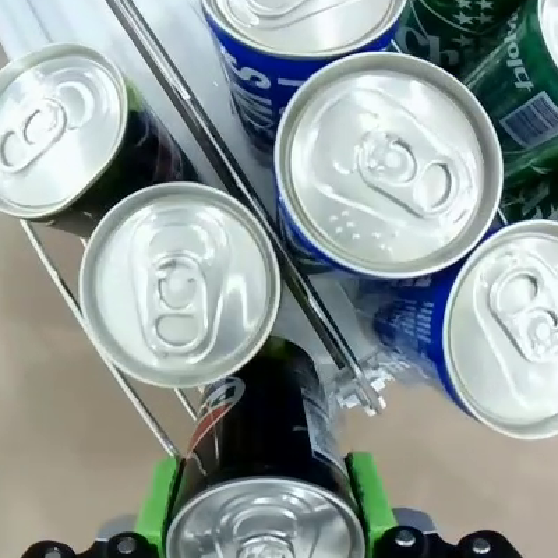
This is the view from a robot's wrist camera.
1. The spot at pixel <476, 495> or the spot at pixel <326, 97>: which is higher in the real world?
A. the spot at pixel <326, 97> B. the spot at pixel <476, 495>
A
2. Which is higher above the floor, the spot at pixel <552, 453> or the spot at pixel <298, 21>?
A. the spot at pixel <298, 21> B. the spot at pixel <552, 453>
A
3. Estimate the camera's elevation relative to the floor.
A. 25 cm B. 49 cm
A
